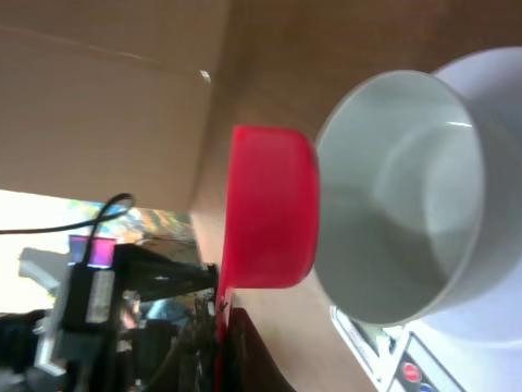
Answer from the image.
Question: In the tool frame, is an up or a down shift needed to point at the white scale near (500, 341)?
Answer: Move the gripper down.

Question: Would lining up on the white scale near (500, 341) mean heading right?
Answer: yes

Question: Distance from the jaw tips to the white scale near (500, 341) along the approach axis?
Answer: 4.2 cm in the pointing direction.

